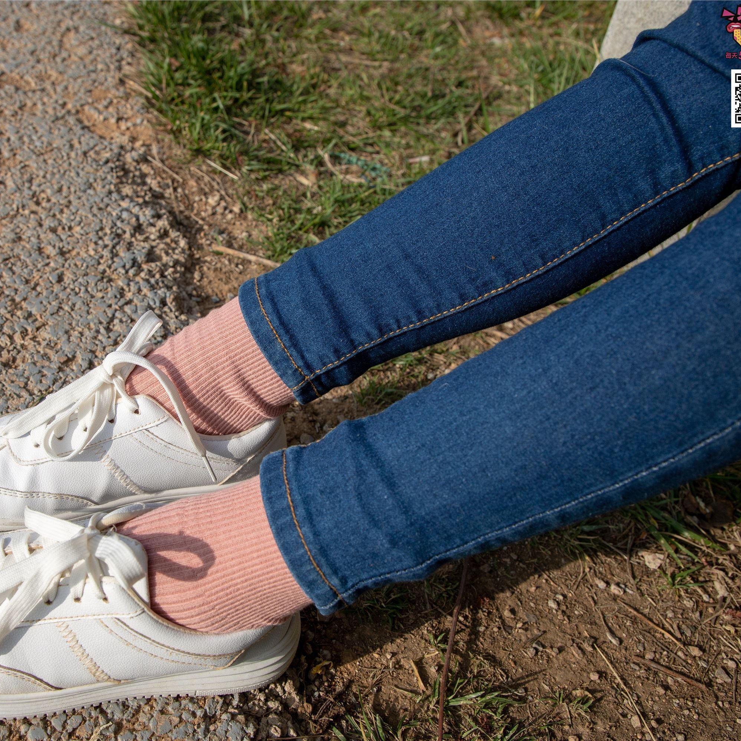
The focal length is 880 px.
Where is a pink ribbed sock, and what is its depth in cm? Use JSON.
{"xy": [216, 562], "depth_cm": 47.8}
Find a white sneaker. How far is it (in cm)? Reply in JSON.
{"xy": [41, 624], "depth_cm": 50.1}
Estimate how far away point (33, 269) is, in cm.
76.2
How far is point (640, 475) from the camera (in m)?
0.388
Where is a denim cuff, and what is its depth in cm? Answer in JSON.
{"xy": [295, 534], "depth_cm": 44.4}
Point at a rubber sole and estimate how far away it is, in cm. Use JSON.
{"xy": [81, 697], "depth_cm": 52.4}
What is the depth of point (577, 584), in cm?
62.9
